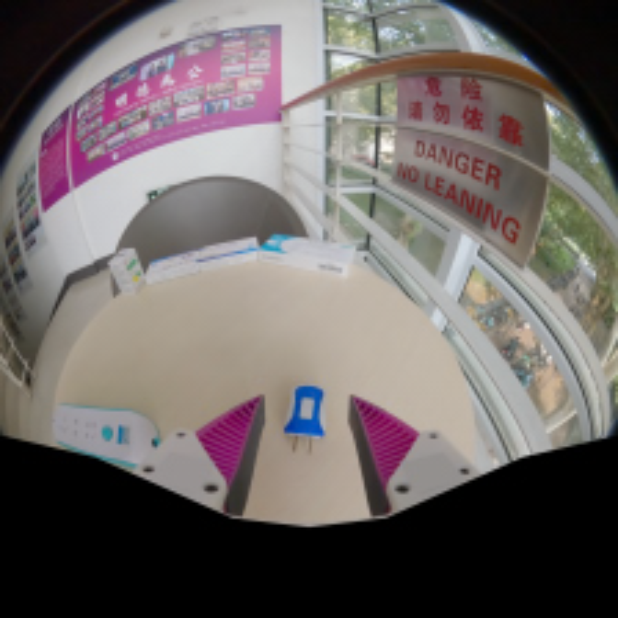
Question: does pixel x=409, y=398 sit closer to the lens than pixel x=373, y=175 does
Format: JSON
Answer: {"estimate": true}

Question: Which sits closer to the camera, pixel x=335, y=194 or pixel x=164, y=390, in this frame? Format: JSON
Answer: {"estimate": "pixel x=164, y=390"}

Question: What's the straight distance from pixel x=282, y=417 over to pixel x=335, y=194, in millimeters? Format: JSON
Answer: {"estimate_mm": 933}

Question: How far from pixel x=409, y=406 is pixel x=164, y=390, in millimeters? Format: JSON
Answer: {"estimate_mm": 270}

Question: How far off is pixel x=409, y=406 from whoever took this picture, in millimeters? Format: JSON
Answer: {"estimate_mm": 219}

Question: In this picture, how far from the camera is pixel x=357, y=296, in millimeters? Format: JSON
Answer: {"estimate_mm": 347}

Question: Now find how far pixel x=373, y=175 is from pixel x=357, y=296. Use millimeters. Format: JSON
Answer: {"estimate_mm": 448}

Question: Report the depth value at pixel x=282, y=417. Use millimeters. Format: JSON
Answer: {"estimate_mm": 216}

